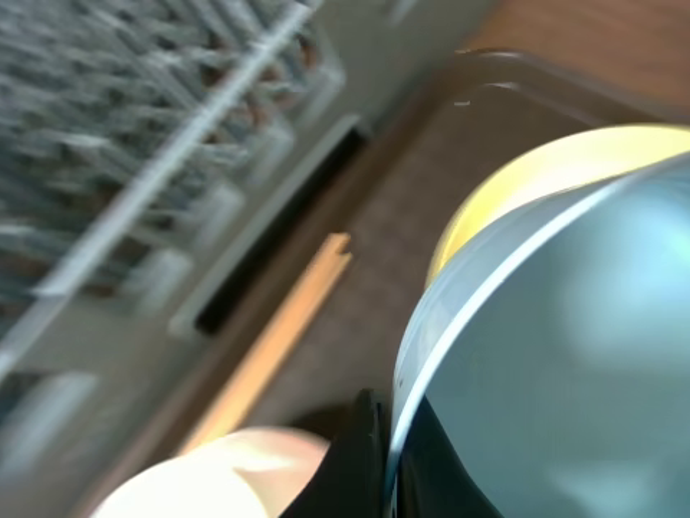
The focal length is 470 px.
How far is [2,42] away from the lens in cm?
40.6

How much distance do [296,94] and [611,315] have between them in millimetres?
167

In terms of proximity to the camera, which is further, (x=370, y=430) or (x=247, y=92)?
(x=247, y=92)

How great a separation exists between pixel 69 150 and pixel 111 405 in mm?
206

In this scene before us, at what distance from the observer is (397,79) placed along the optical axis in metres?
0.26

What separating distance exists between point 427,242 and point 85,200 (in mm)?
244

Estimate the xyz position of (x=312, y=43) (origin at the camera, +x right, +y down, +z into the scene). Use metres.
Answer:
(-0.014, -0.098, 0.213)

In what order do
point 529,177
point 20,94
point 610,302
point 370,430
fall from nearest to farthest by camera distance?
point 370,430 < point 610,302 < point 529,177 < point 20,94

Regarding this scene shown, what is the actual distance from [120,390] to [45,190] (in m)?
0.19

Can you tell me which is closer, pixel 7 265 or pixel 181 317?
pixel 181 317

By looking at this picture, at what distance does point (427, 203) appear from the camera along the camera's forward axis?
0.26m

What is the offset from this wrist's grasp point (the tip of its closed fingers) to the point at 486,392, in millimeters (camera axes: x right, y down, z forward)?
(32, 2, 31)

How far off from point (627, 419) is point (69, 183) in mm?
366

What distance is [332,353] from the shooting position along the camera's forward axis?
250 mm

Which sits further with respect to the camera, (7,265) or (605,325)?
(7,265)

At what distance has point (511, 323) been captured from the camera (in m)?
0.12

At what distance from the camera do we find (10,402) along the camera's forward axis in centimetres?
20.5

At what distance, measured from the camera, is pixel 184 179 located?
20.6 cm

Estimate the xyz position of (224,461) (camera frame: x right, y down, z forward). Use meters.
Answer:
(-0.048, 0.082, 0.193)

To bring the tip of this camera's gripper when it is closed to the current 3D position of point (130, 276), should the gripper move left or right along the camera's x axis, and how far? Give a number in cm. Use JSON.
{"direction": "left", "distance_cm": 10.2}

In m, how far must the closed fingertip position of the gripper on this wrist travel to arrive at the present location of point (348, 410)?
0.15

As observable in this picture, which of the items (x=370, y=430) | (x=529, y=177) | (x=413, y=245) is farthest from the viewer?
(x=413, y=245)

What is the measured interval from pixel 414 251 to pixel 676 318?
14.2cm

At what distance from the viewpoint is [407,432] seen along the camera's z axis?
0.246 feet

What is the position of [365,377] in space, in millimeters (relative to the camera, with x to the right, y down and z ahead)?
(11, 61, 240)

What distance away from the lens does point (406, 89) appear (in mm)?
275

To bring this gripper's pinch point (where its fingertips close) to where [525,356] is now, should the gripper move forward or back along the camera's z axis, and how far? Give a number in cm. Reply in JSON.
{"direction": "forward", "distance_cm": 3.3}
